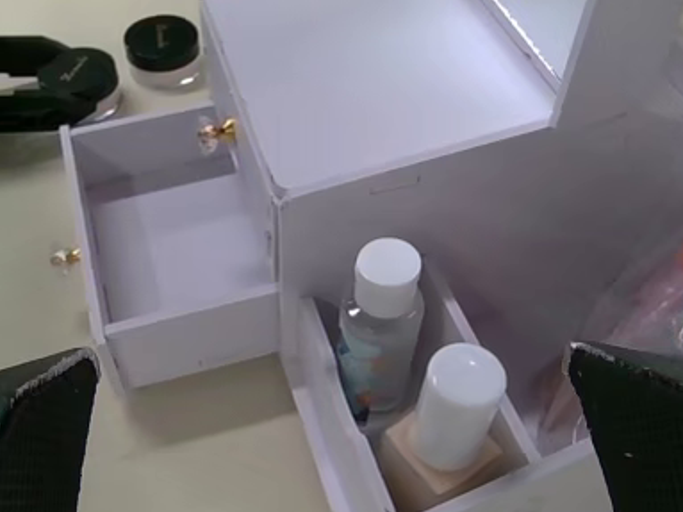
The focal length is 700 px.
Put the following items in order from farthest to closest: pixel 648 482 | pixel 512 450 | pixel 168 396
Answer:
pixel 168 396 > pixel 512 450 > pixel 648 482

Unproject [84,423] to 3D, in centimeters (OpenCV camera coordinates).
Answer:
(-3.6, 2.3, 9.3)

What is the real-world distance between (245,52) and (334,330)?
138mm

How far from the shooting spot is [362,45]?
342 millimetres

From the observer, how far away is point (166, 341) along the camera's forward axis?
33.2cm

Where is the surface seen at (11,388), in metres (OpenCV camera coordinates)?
(-0.037, 0.015, 0.073)

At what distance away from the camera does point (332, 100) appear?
313 mm

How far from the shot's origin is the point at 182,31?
1.717ft

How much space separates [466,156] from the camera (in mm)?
293

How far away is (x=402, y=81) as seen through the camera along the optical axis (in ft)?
1.06

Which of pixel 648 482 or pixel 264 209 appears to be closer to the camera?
pixel 648 482

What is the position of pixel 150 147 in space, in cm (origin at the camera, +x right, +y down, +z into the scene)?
(-11.3, -6.4, 41.2)

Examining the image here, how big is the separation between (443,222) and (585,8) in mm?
101

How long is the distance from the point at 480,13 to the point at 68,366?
12.57 inches

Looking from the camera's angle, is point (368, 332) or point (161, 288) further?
point (161, 288)

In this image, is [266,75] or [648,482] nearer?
[648,482]

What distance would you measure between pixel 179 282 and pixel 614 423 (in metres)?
0.32

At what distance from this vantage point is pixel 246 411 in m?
0.35

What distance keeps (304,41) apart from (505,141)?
112mm

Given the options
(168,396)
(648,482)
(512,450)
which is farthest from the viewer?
(168,396)

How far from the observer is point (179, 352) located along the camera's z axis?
342 millimetres

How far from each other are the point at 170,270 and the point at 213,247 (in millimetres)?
28

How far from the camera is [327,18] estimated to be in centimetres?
35.7
